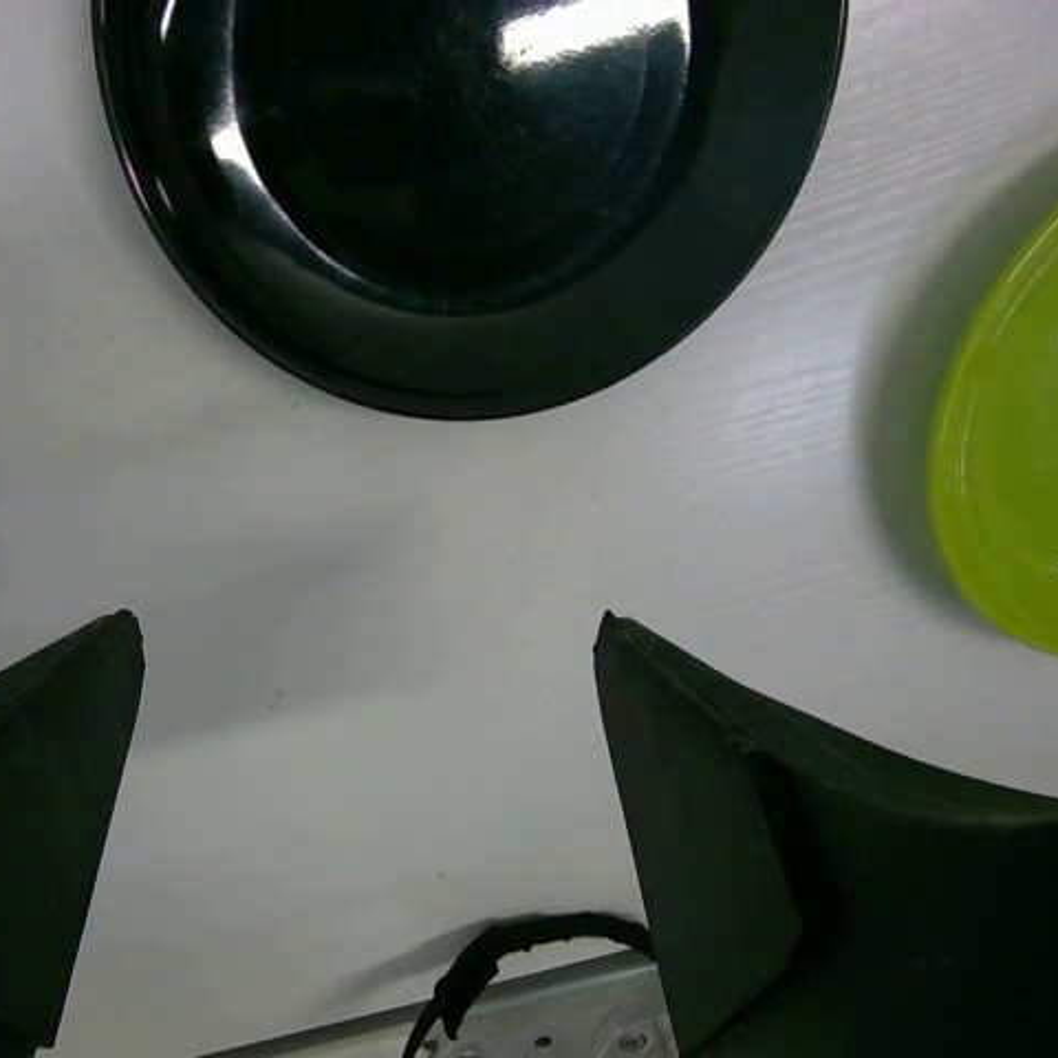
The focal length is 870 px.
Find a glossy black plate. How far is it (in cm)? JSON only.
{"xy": [457, 208], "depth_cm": 19.6}
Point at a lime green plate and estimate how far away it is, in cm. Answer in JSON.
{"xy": [1017, 439], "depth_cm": 22.6}
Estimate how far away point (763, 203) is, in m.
0.19
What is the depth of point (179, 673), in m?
0.25
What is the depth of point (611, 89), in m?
0.19
